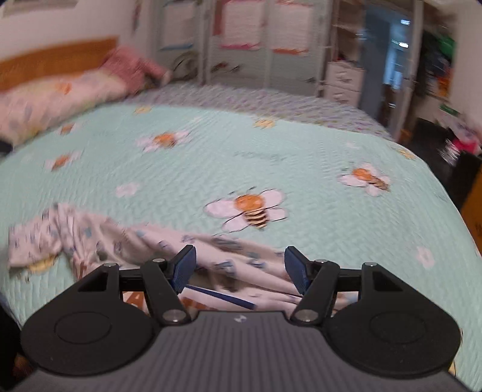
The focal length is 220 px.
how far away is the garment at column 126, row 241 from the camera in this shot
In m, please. around 0.230 m
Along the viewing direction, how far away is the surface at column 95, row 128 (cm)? around 72.8 cm
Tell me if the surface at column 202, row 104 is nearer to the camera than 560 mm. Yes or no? no
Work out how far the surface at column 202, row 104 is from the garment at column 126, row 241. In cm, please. around 94.5 cm
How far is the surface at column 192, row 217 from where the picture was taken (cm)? around 35.4 cm
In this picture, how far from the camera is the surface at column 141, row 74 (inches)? around 50.5 in
